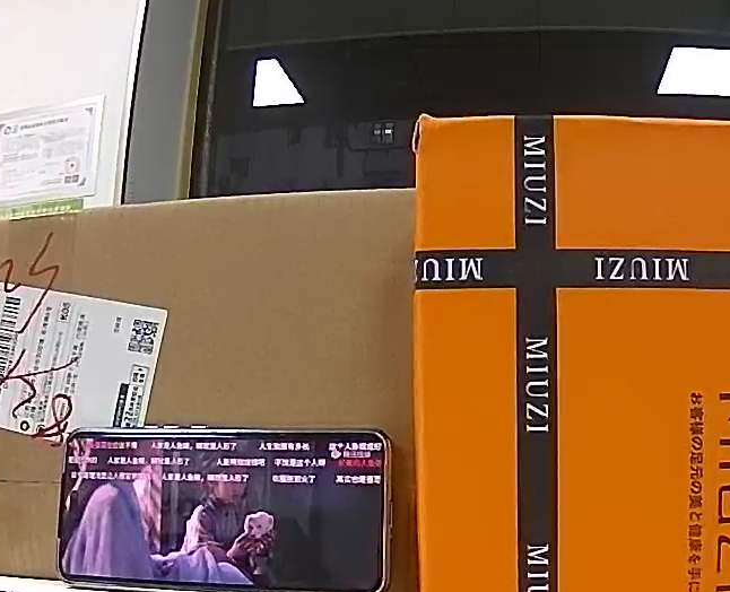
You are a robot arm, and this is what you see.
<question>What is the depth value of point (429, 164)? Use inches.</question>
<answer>It's roughly 12.7 in from the lens.</answer>
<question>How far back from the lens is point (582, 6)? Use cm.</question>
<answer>I'd say 295.2 cm.</answer>
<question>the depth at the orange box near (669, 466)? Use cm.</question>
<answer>29.8 cm, roughly.</answer>
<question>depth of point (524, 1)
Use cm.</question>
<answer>290.7 cm from the camera.</answer>
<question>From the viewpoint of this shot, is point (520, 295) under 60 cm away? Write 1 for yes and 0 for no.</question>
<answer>1</answer>
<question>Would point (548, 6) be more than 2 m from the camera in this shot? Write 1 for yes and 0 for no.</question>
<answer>1</answer>
